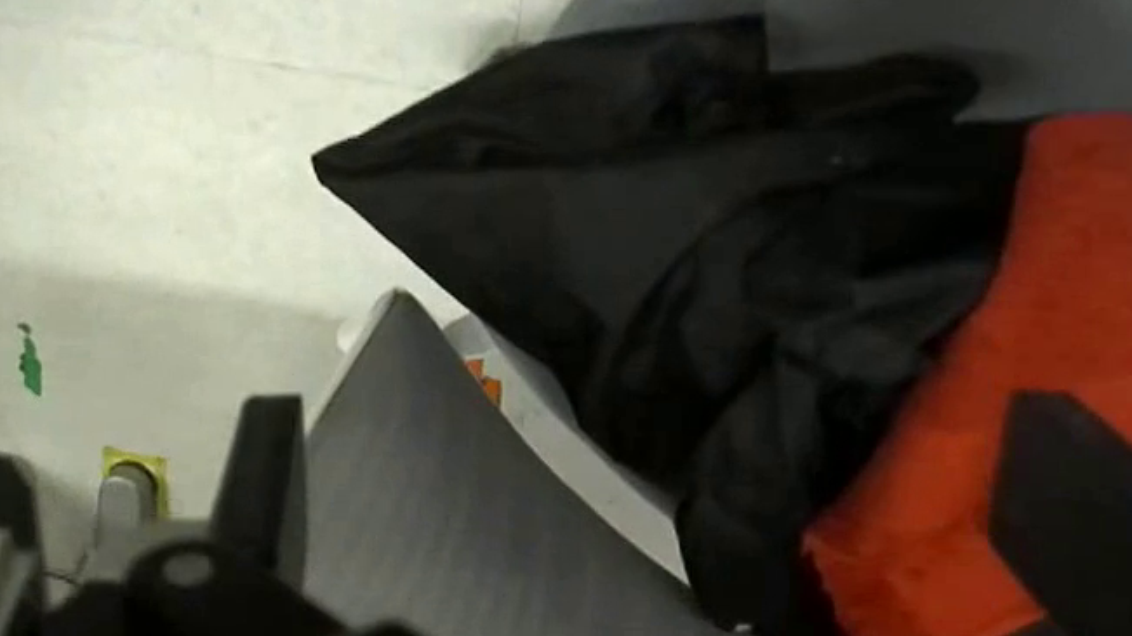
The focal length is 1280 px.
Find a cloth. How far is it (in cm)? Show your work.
Location: (713, 225)
Edges: (562, 385), (929, 59)
Size in pixels = √((929 − 562)² + (385 − 59)²) = 491 px
Physical size ≈ 24.4 cm
Depth = focal length × physical size ÷ size in pixels = 1280 × 24.4 ÷ 491 = 63.6 cm
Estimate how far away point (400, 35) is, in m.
1.214
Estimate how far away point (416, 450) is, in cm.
58.6
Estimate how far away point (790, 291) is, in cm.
56.6
